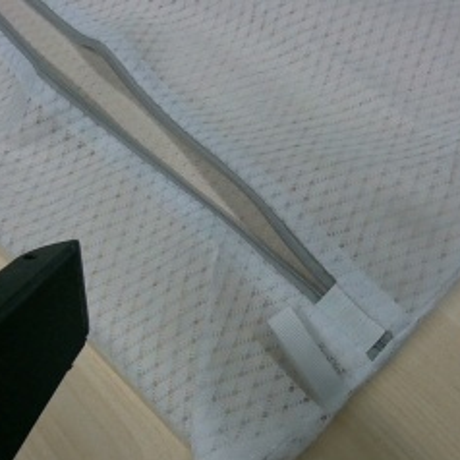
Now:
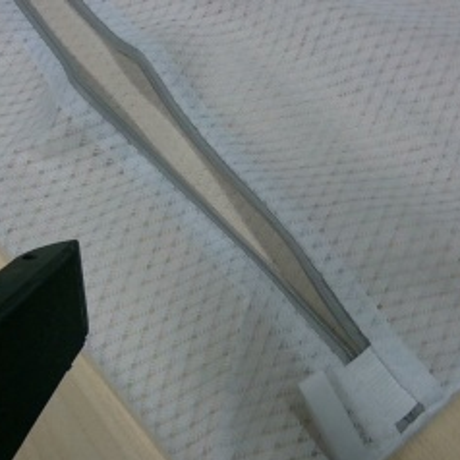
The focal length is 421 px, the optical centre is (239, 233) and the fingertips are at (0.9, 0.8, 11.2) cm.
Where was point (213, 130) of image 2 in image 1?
[175, 106]
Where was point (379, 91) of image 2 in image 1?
[327, 54]
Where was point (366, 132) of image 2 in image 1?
[318, 92]
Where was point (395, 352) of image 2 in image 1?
[360, 286]
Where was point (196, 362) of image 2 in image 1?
[171, 313]
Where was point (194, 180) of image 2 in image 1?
[161, 153]
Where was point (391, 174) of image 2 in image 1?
[344, 127]
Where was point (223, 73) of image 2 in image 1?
[181, 56]
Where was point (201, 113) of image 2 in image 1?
[163, 92]
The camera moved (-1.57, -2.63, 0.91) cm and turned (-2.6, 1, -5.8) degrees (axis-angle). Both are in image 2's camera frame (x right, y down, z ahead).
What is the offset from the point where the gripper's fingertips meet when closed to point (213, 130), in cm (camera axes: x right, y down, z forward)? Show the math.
In image 1: (175, 106)
Lens distortion: small
Without the rotation = (175, 106) rotated by (2.6, -1, 5.8) degrees = (181, 78)
Shift in y = 78 - 130 = -52 px
Pixels from centre = 78 - 233 = -155 px
Depth = (focal length · move down - pixels from centre · move ahead) / shift = (421 · (-2.63) - (-155) · 0.91) / (-52) = (-1107.23 - (-141.05)) / (-52) = -966.18 / (-52) = 18.6 cm
Right of the camera = (x - centre x) · depth / focal length = (213 - 239) · 18.6 / 421 = -1.1 cm
Down from the camera = (y - centre y) · depth / focal length = (130 - 233) · 18.6 / 421 = -4.6 cm
Offset = (right, down, depth) - fingertips = (-1.1, -4.6, 18.6) - (0.9, 0.8, 11.2) = (-2.0, -5.4, 7.4) cm
Between the fingers? no
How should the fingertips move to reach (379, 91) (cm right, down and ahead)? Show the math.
In image 1: (327, 54)
Lens distortion: small
Without the rotation = (327, 54) rotated by (2.6, -1, 5.8) degrees = (340, 41)
Shift in y = 41 - 91 = -50 px
Pixels from centre = 41 - 233 = -192 px
Depth = (focal length · move down - pixels from centre · move ahead) / shift = (421 · (-2.63) - (-192) · 0.91) / (-50) = (-1107.23 - (-174.72)) / (-50) = -932.51 / (-50) = 18.7 cm
Right of the camera = (x - centre x) · depth / focal length = (379 - 239) · 18.7 / 421 = 6.2 cm
Down from the camera = (y - centre y) · depth / focal length = (91 - 233) · 18.7 / 421 = -6.3 cm
Offset = (right, down, depth) - fingertips = (6.2, -6.3, 18.7) - (0.9, 0.8, 11.2) = (5.3, -7.1, 7.5) cm
Between the fingers? no
